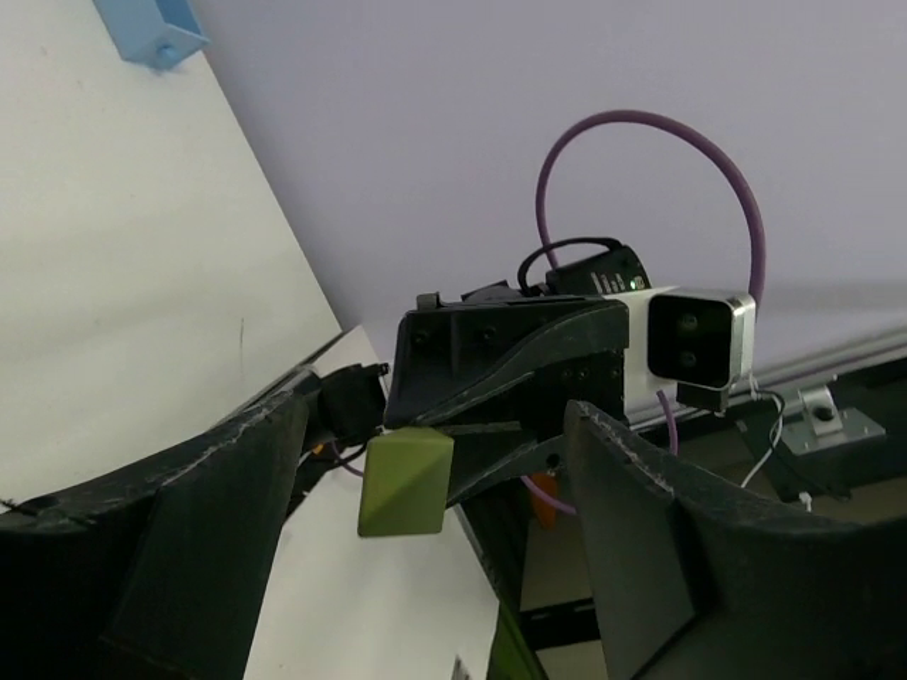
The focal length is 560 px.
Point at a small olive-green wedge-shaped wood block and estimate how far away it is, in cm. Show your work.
Location: (407, 461)
Endpoints: (363, 478), (446, 488)
Size in the image = sqrt((446 - 363)^2 + (488 - 478)^2) = 84 px
Real size: about 2.6 cm
Distance = focal length * real size / size in the image = 560 * 2.6 / 84 = 17.3 cm
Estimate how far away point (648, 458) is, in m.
0.099
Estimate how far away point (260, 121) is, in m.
0.846
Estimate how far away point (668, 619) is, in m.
0.079
